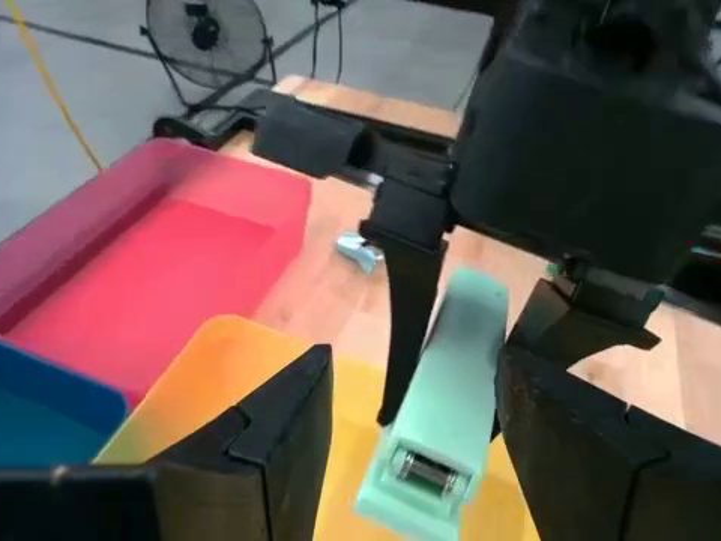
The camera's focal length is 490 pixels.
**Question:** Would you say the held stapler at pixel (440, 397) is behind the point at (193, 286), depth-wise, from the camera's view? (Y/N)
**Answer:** N

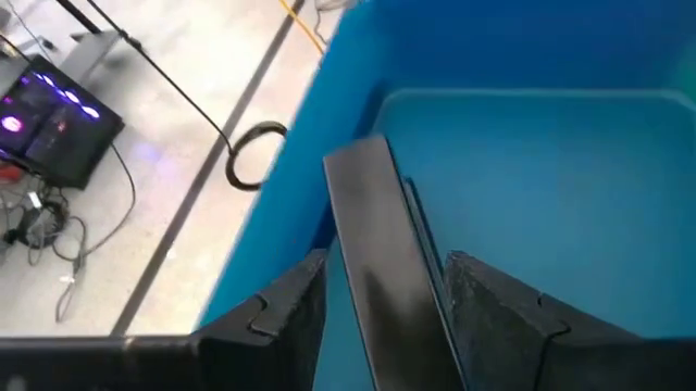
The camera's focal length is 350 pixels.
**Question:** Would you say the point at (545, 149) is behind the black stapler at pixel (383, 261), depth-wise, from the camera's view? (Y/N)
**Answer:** Y

